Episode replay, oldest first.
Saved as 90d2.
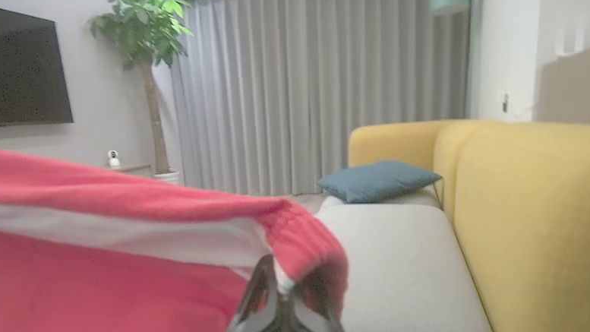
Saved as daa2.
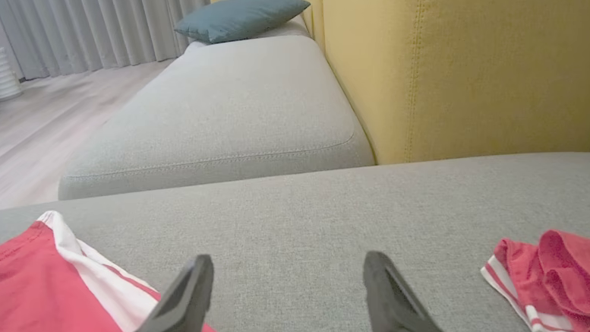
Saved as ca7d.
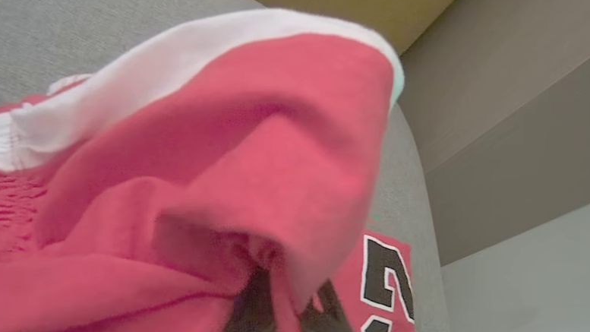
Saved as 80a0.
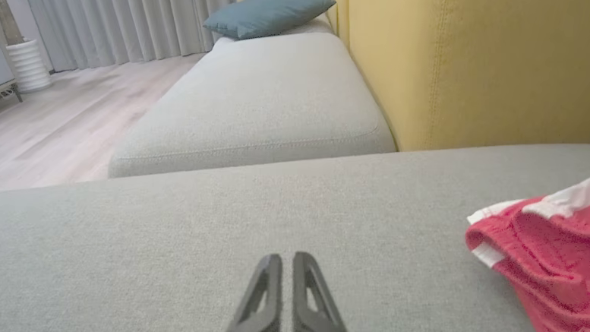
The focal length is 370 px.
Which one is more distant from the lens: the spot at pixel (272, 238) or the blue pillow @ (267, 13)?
The blue pillow @ (267, 13)

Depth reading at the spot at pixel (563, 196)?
Roughly 0.25 metres

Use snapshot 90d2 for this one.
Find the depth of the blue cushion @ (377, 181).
Roughly 1.79 metres

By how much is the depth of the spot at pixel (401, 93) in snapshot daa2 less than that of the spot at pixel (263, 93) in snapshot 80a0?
0.29 metres

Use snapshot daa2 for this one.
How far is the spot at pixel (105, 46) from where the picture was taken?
Roughly 3.65 metres

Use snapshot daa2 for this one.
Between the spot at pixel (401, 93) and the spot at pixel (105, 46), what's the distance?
Roughly 3.77 metres

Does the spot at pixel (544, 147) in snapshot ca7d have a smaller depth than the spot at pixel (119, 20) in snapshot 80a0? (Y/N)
Y

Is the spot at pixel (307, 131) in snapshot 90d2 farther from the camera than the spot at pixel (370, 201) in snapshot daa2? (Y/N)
Y

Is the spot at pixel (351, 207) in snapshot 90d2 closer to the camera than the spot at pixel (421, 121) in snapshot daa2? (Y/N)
N

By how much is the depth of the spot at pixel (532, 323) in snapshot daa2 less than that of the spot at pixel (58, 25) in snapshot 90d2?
2.75 metres

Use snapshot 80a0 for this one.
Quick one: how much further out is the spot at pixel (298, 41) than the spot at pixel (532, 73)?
Roughly 0.89 metres

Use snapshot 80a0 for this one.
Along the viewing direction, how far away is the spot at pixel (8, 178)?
Roughly 1.55 metres

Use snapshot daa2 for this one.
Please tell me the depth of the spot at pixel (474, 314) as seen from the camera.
Roughly 0.23 metres

